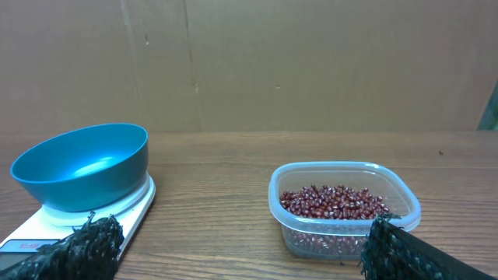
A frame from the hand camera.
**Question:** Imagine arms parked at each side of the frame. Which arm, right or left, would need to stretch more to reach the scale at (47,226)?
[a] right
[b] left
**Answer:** [a]

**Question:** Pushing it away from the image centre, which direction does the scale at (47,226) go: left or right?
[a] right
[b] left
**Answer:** [b]

